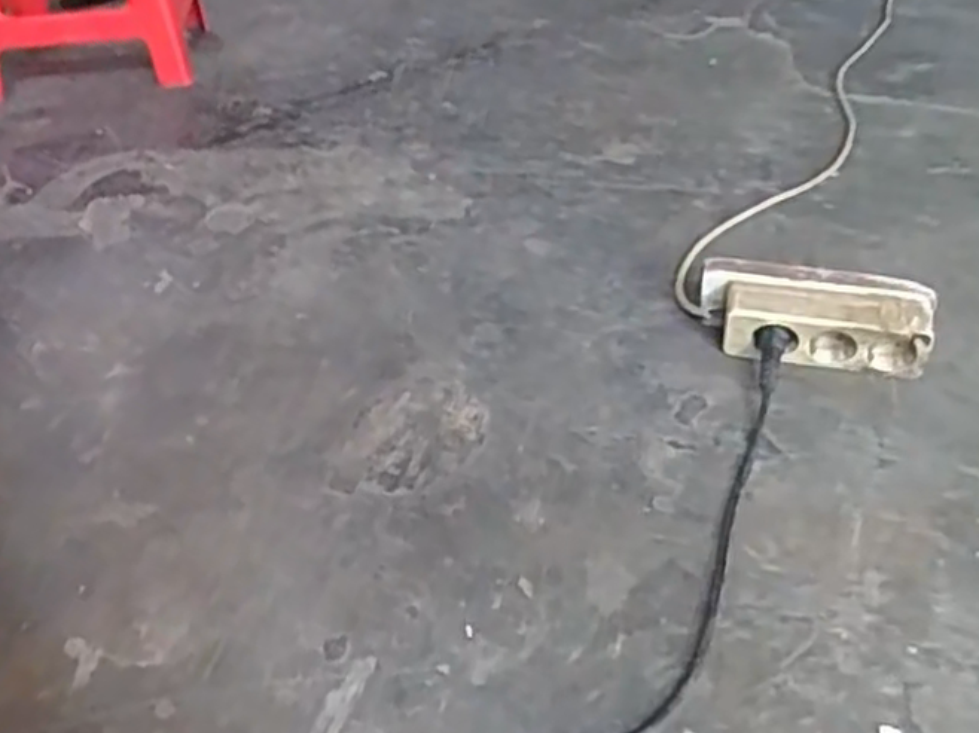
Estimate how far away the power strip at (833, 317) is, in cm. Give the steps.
Edges: (701, 303), (934, 332)
Actual size ~ 20.1 cm
Size in pixels = sqrt((934 - 701)**2 + (332 - 303)**2) = 235 px
Focal length ~ 940 px
Distance = focal length * actual size / size in pixels = 940 * 20.1 / 235 = 80.4 cm
